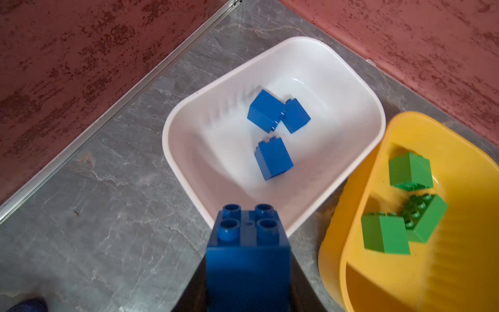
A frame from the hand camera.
[request] Quick one: is the blue brick near (271,153) under 2 cm wide?
A. Yes
B. No
[reply] B
[request] How far from the camera would you say the green brick near (383,229) is?
A. 10.4 cm
B. 40.4 cm
C. 5.3 cm
D. 20.5 cm
[reply] D
[request] From the camera, how far is the blue brick near (271,153)?
A. 21.4 cm
B. 30.7 cm
C. 10.4 cm
D. 14.9 cm
[reply] A
